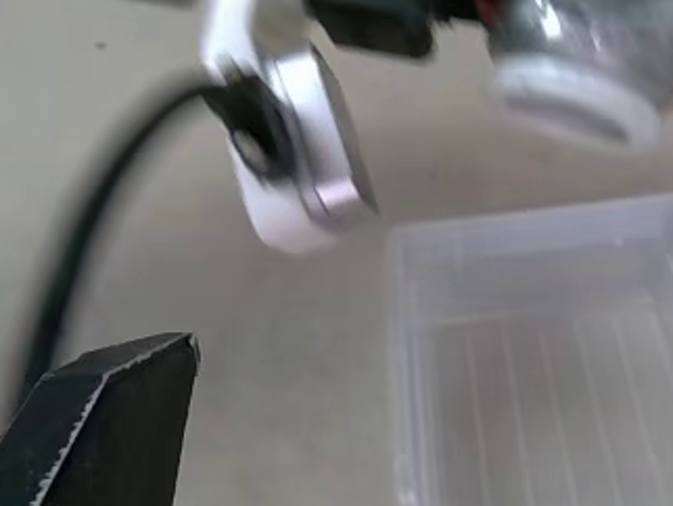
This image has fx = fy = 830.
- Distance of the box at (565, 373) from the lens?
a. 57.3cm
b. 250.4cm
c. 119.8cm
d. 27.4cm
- d
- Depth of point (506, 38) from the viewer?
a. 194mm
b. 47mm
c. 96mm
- a
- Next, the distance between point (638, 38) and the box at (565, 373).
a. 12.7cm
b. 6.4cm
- a
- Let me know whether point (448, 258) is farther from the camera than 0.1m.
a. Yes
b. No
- a
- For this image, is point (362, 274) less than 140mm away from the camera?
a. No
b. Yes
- a
